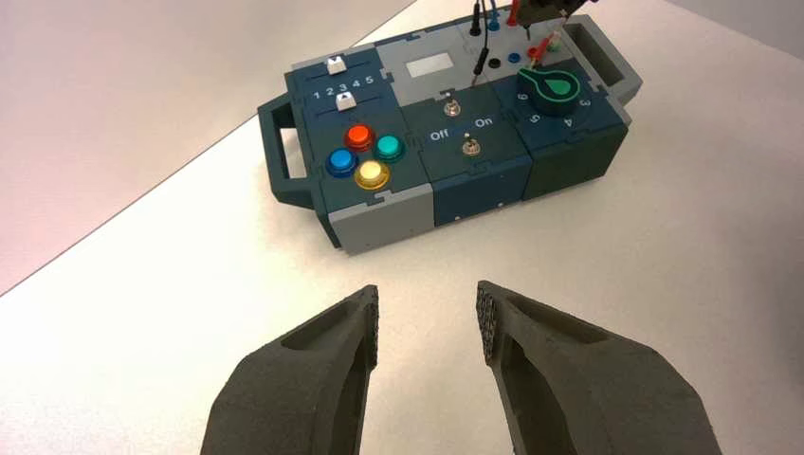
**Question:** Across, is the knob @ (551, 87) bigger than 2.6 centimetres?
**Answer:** yes

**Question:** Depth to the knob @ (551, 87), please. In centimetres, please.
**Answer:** approximately 39.6 centimetres

